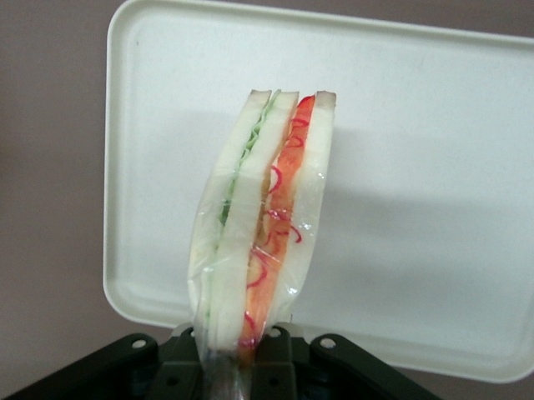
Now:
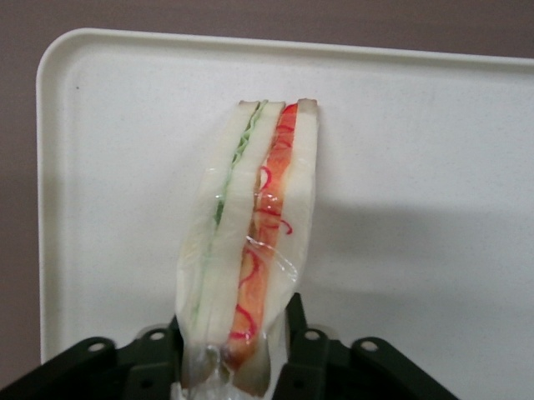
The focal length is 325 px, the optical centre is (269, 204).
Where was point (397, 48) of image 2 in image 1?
[397, 21]
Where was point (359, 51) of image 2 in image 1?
[366, 22]
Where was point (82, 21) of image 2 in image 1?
out of view
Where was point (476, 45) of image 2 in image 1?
[459, 21]
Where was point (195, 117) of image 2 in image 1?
[233, 71]
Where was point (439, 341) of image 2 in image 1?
[413, 257]
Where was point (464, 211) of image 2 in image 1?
[440, 155]
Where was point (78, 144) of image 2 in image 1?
[137, 90]
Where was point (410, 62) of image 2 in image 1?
[406, 34]
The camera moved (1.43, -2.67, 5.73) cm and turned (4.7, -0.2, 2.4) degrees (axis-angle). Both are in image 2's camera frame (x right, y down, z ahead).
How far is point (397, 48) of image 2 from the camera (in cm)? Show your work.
Match in image 1: (397, 21)
Lens distortion: small
Without the rotation = (397, 21) rotated by (-4.7, 0.2, -2.4) degrees = (386, 50)
Parallax in x = 386 - 397 = -11 px
Pixels from centre = 386 - 269 = 117 px
Depth = (focal length * move right - pixels from centre * move ahead) / parallax = (325 * 1.43 - 117 * 5.73) / (-11) = (464.75 - 670.41) / (-11) = -205.66 / (-11) = 18.7 cm
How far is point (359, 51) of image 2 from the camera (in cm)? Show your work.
Match in image 1: (366, 22)
Lens distortion: small
Without the rotation = (366, 22) rotated by (-4.7, 0.2, -2.4) degrees = (356, 52)
Parallax in x = 356 - 359 = -3 px, too small to triangulate
Depth by eye ≈ 17.9 cm
